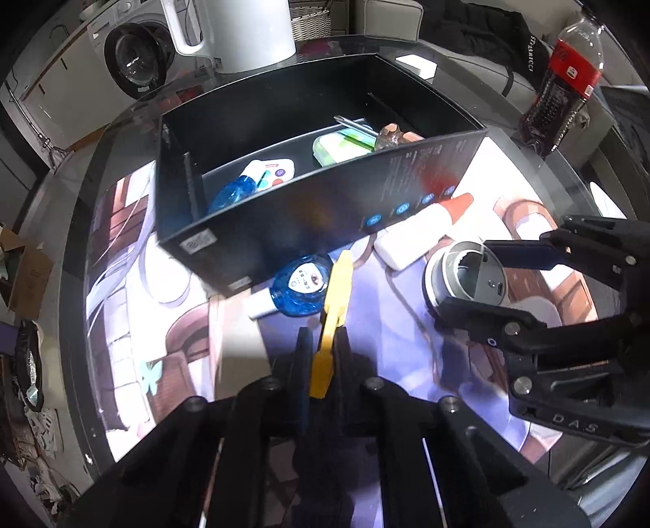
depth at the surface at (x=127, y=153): 244 millimeters
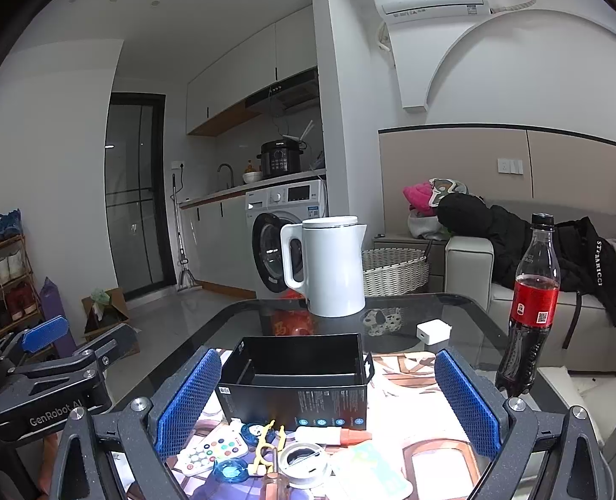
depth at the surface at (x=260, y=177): 1780 millimeters
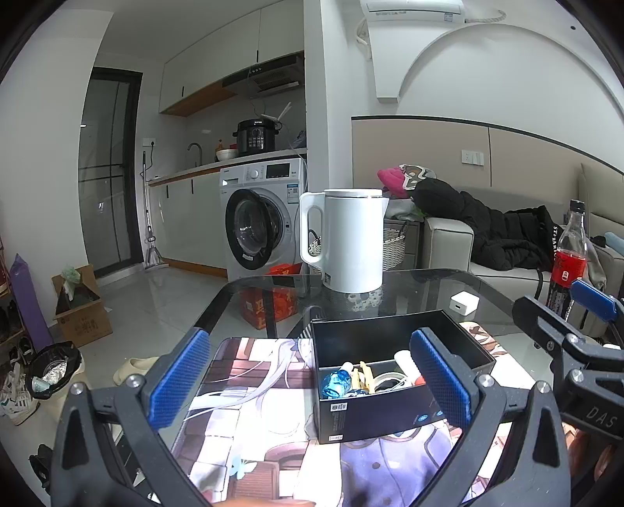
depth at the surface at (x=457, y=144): 1298 millimeters
